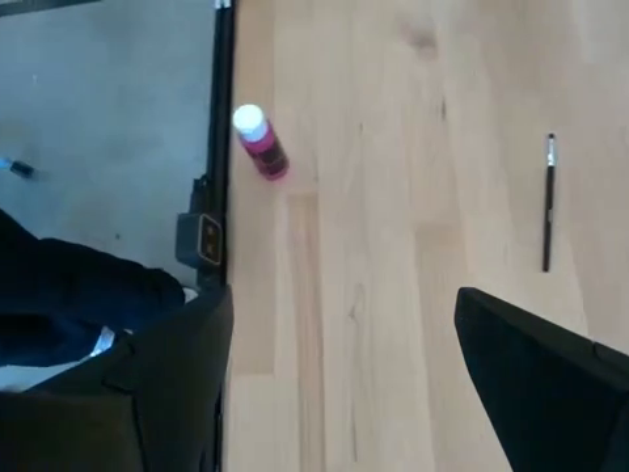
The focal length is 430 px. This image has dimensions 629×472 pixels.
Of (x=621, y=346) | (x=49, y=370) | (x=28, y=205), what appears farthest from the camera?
(x=28, y=205)

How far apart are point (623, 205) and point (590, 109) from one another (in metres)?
0.104

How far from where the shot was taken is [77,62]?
164.9cm

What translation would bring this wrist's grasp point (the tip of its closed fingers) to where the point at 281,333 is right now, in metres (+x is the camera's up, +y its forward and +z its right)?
(-0.077, 0.304, -0.042)

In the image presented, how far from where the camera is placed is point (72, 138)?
1549mm

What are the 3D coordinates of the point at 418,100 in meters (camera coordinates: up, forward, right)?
(0.147, 0.460, 0.112)

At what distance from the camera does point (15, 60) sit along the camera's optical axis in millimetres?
1698

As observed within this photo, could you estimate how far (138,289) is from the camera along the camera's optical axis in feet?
3.600

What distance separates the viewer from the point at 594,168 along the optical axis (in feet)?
1.351

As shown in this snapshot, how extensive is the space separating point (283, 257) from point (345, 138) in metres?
0.145

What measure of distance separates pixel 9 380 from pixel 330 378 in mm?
1361

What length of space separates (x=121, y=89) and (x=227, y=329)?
5.703ft

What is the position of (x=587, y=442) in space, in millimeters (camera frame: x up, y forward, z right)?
(-31, 64, 41)

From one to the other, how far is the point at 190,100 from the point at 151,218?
0.455 meters

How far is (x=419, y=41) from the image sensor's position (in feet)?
1.574

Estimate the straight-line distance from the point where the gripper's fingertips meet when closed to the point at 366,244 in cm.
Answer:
31.8

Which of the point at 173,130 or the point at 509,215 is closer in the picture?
the point at 509,215

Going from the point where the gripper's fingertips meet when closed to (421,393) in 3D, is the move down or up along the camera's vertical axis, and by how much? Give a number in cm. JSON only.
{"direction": "down", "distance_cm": 12.3}

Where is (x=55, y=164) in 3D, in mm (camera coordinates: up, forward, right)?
(261, 1528, -944)

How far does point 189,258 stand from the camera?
15.53 inches

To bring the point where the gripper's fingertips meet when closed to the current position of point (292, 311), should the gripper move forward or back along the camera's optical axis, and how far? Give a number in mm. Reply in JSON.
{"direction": "forward", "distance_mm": 309}

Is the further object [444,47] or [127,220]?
[127,220]

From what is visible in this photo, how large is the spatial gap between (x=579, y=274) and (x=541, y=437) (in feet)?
1.223

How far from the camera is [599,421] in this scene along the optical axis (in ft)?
0.202

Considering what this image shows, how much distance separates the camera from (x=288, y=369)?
1.324 ft

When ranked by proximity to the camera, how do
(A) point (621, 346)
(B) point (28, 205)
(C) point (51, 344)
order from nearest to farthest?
(A) point (621, 346)
(C) point (51, 344)
(B) point (28, 205)
